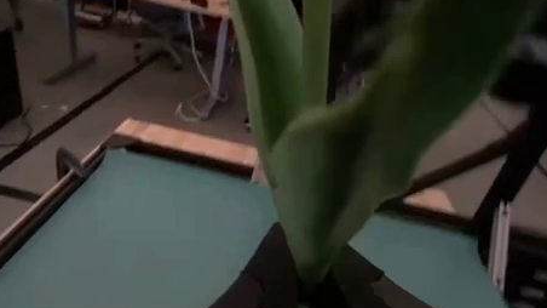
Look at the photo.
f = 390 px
What depth would a depth sensor at the camera report for point (x=459, y=40)? Answer in a sentence.
The scene depth at point (x=459, y=40) is 56 mm.

how far away is point (x=433, y=70) from the camera in this shot
Answer in a sentence.
Point (x=433, y=70) has a depth from the camera of 59 mm.

At what distance from the camera does point (x=107, y=9) appear? Answer in a sentence.
The depth of point (x=107, y=9) is 4509 mm.

Can you tell me which is farther away, point (x=30, y=164) or point (x=34, y=44)? Answer in a sentence.
Of point (x=30, y=164) and point (x=34, y=44), the one sitting further away is point (x=34, y=44).

Work out how far point (x=341, y=287) is from the camera's viewpoint. Answer in a sentence.
Along the camera's viewing axis, point (x=341, y=287) is 69 mm out.

From point (x=107, y=9), how far is point (x=433, y=70)? Answer in a sentence.
The real-world distance between point (x=107, y=9) and point (x=433, y=70) is approximately 5110 mm.

Compute the depth of point (x=254, y=23) in camera coordinates. Answer in a sentence.
In this image, the depth of point (x=254, y=23) is roughly 81 mm.

